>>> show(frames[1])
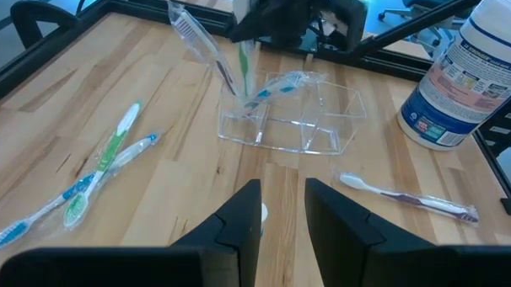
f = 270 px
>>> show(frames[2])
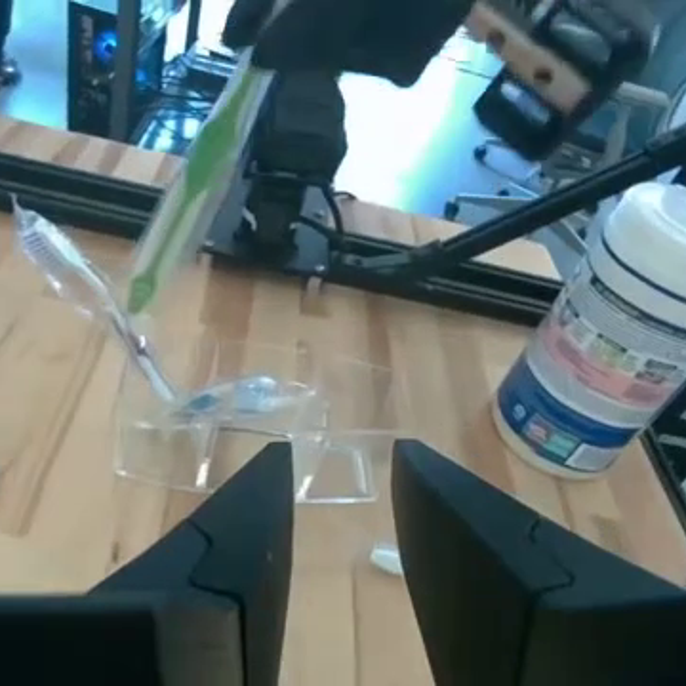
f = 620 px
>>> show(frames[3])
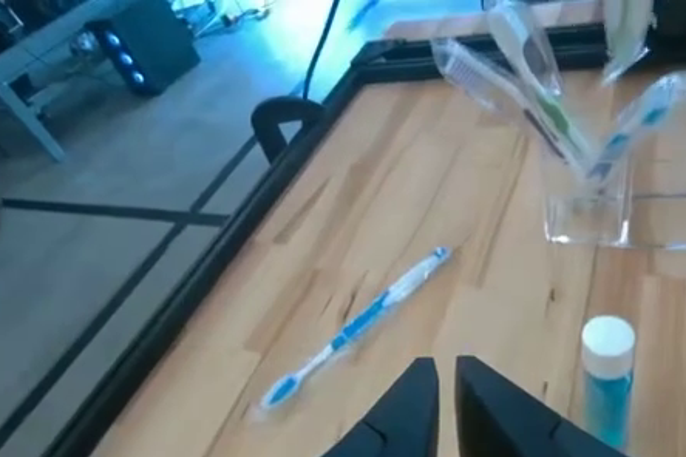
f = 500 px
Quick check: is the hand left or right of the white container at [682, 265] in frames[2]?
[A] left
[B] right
[A]

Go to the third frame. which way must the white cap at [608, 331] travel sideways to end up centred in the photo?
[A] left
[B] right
[A]

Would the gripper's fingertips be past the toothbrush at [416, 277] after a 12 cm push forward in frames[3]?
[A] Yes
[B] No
[B]

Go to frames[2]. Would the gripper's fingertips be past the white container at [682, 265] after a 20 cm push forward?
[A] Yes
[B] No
[B]

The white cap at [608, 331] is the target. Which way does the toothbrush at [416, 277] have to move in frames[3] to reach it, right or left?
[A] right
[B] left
[A]

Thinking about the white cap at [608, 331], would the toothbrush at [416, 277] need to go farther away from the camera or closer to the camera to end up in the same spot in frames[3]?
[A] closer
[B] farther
[A]

